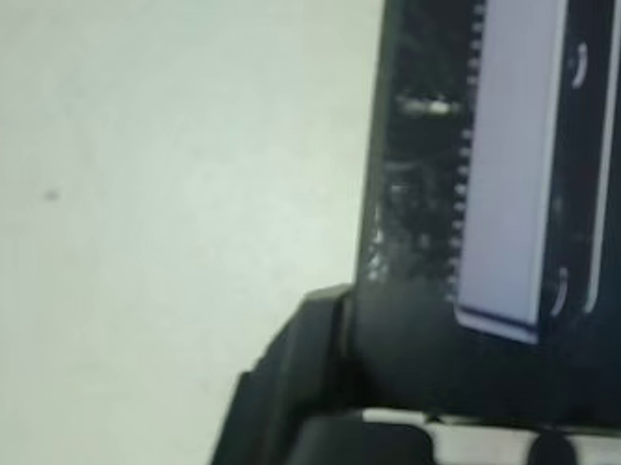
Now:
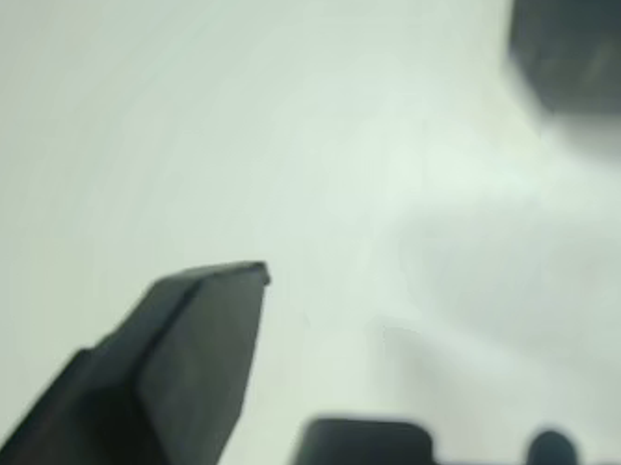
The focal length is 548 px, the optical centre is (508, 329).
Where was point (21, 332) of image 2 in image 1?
out of view
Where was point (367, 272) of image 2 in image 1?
out of view
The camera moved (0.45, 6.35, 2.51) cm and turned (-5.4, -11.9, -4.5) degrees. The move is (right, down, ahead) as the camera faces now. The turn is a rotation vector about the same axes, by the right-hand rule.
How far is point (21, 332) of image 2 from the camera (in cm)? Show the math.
Same point in image 1: out of view, so can't triangulate
Depth ≈ 16.2 cm
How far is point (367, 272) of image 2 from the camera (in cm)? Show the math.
Same point in image 1: out of view, so can't triangulate
Depth ≈ 13.2 cm
